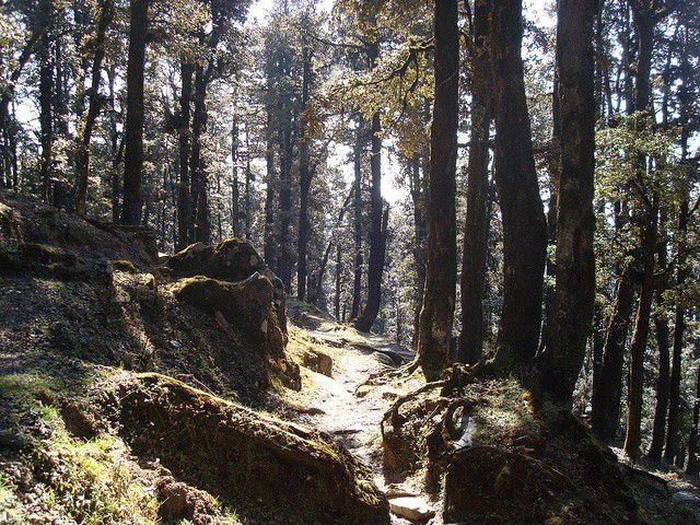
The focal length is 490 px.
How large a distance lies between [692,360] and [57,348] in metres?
35.3

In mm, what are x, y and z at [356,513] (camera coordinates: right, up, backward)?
(48, -2017, -3930)

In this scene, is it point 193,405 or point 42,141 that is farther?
point 42,141

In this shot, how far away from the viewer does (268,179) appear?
30547mm

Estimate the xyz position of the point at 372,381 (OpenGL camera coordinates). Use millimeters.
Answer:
(461, -2440, -10055)

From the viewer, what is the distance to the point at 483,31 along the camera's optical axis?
9680mm

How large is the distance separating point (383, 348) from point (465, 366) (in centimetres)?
1080

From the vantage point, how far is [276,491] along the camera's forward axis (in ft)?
12.0

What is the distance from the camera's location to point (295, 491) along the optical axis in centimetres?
375

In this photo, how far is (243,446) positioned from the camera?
3.66m

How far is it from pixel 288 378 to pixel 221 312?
1.67m

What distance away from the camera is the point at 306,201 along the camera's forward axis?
27.3m

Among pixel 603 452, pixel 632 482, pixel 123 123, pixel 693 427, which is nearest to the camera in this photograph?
pixel 603 452

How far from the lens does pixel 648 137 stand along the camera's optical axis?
1056 cm

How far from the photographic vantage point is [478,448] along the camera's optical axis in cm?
453

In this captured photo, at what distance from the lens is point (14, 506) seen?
2.20 meters

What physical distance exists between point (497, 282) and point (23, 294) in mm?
17507

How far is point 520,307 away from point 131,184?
368 inches

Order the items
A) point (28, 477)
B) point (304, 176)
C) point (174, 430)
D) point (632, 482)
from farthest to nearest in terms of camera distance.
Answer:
point (304, 176) → point (632, 482) → point (174, 430) → point (28, 477)

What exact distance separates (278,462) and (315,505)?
449 mm

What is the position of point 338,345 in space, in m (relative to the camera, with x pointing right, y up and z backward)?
(-0.38, -2.77, -16.39)

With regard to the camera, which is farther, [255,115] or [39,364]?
[255,115]

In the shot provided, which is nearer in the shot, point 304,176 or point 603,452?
point 603,452
